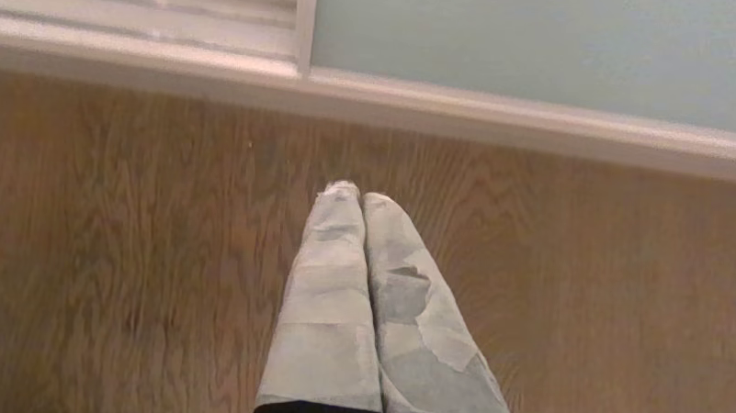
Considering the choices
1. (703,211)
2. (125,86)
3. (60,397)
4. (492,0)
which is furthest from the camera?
(703,211)

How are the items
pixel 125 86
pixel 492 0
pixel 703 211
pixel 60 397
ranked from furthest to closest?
1. pixel 703 211
2. pixel 125 86
3. pixel 60 397
4. pixel 492 0

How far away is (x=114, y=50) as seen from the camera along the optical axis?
25.43 inches

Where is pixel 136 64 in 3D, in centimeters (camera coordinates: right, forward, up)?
(-26.6, 66.3, 16.3)

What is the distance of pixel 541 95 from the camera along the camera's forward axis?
2.189 feet

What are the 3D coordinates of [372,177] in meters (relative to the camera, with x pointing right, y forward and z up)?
(0.004, 0.729, 0.034)

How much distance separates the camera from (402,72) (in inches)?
25.46

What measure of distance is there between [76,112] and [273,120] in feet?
0.782

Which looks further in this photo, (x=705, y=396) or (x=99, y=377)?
(x=705, y=396)

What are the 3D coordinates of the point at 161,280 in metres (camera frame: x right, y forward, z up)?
(-0.236, 0.651, -0.085)

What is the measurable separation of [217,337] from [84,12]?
397mm

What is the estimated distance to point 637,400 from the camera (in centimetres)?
72.1

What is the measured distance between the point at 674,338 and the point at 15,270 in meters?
0.785

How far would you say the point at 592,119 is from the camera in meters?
0.696

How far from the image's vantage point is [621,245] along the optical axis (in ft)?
2.519

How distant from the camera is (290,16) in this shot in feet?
2.247

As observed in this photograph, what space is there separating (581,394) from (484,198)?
0.256 metres

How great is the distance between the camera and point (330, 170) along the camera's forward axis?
0.722 metres

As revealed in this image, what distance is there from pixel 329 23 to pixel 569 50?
227 millimetres

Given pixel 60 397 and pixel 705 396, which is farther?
pixel 705 396

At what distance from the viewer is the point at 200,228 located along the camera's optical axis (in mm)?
675

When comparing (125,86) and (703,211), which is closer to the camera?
(125,86)

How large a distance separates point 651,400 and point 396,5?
545 millimetres
